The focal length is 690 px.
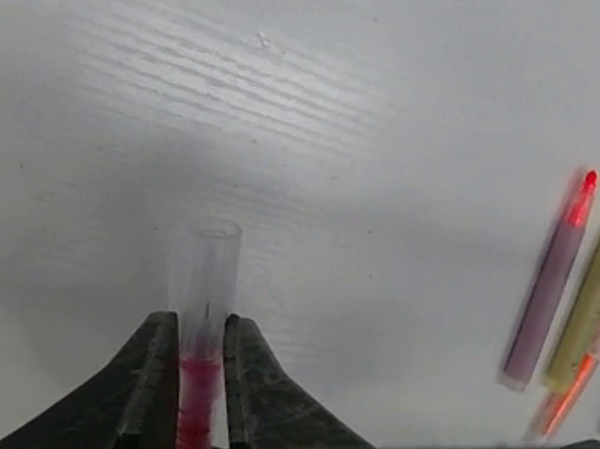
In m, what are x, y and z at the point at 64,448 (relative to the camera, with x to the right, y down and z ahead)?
(-0.027, 0.025, 0.075)

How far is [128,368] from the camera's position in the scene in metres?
0.106

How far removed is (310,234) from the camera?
0.266 m

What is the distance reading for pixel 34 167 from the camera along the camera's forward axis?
21.3 centimetres

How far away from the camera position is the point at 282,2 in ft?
0.784

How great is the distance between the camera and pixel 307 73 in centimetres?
25.0

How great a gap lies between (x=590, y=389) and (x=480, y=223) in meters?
0.126

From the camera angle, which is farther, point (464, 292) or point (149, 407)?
point (464, 292)

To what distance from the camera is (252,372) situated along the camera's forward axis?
0.106 m

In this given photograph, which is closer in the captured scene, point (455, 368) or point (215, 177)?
point (215, 177)

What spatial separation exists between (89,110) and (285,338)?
0.116m

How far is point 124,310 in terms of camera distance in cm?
23.8

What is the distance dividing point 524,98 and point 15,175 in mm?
204

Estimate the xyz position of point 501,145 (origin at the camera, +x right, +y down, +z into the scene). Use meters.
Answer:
(0.083, -0.032, 0.299)

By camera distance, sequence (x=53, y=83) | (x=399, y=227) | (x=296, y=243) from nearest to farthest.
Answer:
(x=53, y=83) < (x=296, y=243) < (x=399, y=227)

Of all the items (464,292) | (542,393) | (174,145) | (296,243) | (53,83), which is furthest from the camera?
(542,393)

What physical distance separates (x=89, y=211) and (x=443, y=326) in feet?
0.537

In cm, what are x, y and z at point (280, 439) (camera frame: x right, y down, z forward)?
(-0.2, 2.5, 8.0)

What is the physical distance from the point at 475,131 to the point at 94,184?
0.509 ft

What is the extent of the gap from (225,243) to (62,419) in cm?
16.1

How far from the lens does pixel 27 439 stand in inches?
3.09

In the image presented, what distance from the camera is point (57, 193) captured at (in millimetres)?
218

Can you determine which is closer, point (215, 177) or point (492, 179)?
point (215, 177)
